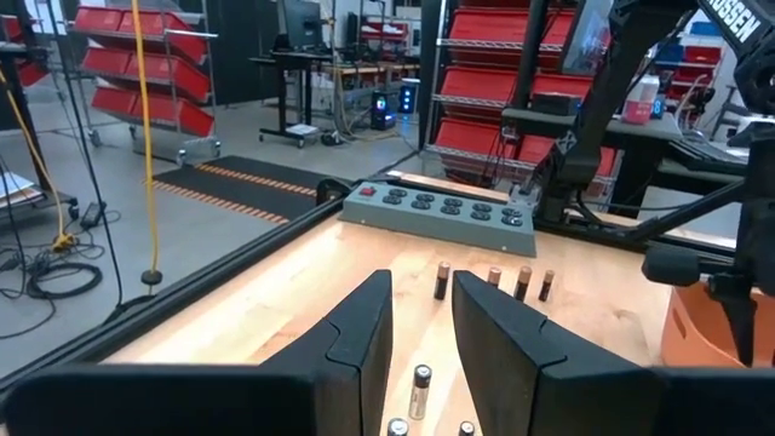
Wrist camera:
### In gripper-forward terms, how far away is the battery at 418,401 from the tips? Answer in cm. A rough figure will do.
Around 16 cm forward.

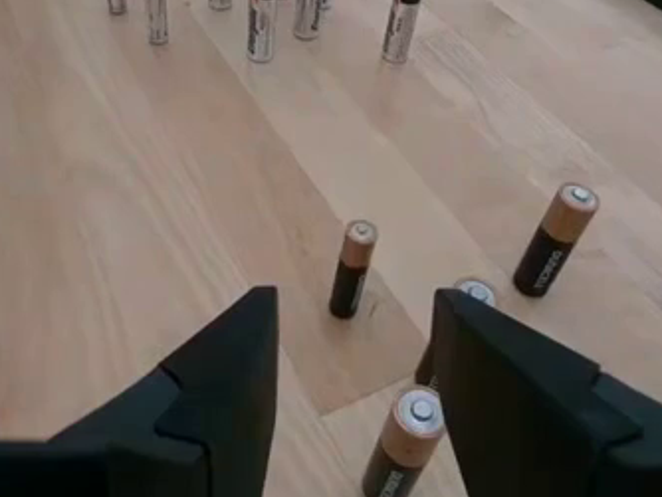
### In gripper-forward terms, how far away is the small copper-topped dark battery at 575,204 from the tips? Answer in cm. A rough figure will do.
Around 10 cm forward.

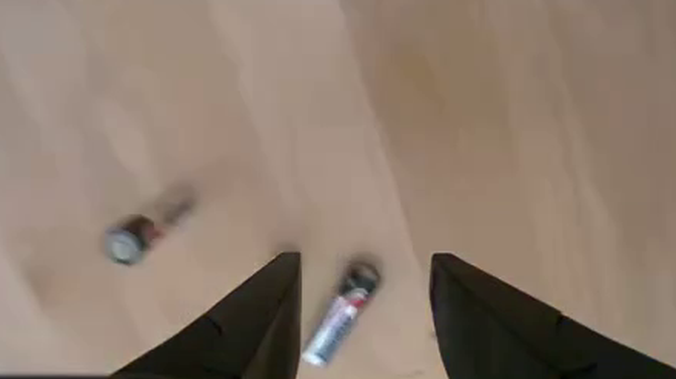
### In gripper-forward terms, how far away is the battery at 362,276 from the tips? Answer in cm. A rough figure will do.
Around 9 cm forward.

